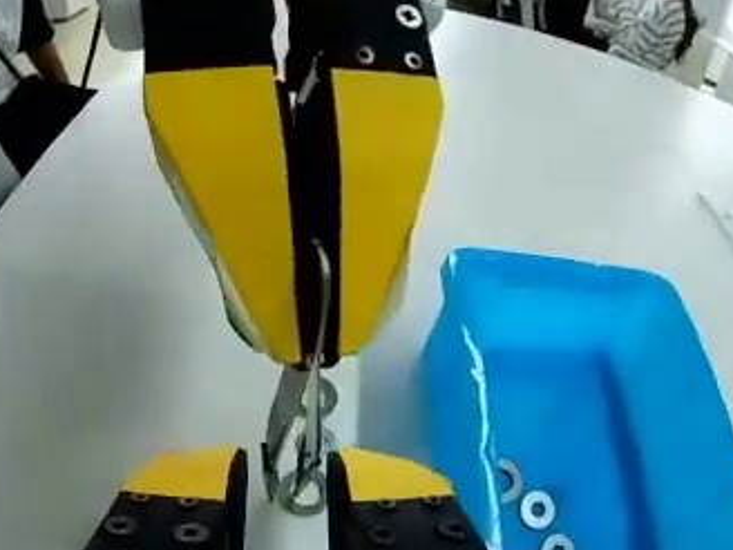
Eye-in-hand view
> i need the depth for the surface at 296,291
approx. 70mm
> Check which of the surface at 251,365 and the surface at 401,10 is farther from the camera.
the surface at 251,365
> how much deeper in the frame is the surface at 92,314 than the surface at 389,300
approx. 106mm
> Tell me the distance from the camera to the surface at 465,533.
approx. 75mm
> What's the depth of the surface at 202,352 in this frame?
approx. 187mm
